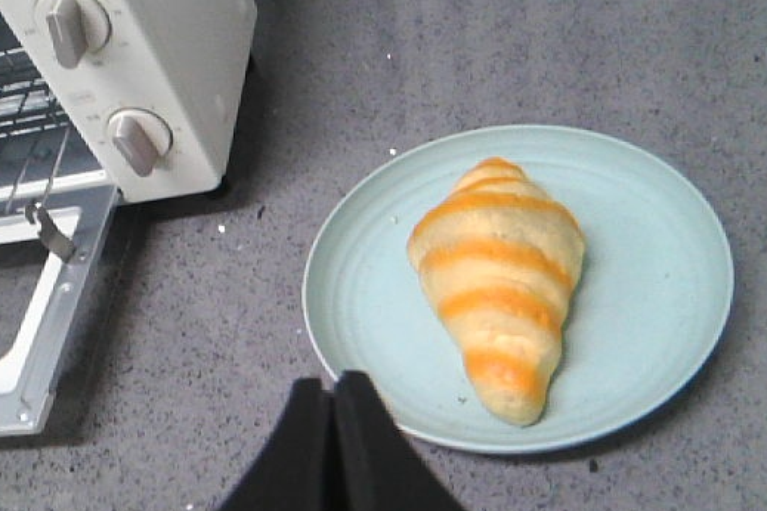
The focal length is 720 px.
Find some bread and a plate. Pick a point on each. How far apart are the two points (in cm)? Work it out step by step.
Bread: pixel (497, 254), depth ≈ 32.7 cm
Plate: pixel (645, 325), depth ≈ 33.1 cm
Difference across the image ≈ 7.5 cm
Depth difference = 33.1 − 32.7 = 0.4 cm
Straight-line distance = √(difference across the image² + depth difference²) = √(7.5² + 0.4²) = 7.5 cm
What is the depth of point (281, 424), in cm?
9.5
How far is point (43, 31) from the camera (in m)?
0.363
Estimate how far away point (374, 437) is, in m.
0.091
